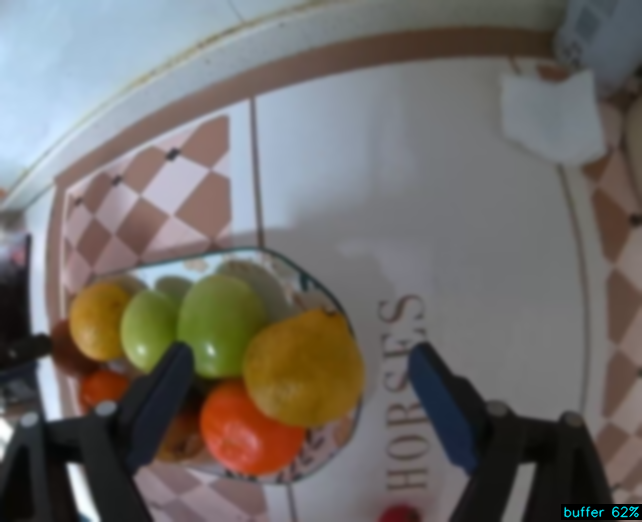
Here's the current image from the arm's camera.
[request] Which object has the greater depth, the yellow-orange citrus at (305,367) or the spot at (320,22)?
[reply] The spot at (320,22).
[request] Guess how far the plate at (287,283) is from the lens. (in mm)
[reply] 177 millimetres.
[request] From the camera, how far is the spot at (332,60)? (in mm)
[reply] 209 millimetres.
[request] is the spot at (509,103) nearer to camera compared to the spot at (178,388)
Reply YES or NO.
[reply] NO.
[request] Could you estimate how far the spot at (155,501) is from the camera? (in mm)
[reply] 210 millimetres.
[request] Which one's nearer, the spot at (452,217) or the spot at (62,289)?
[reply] The spot at (452,217).
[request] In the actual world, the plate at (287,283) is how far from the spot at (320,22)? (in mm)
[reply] 203 millimetres.
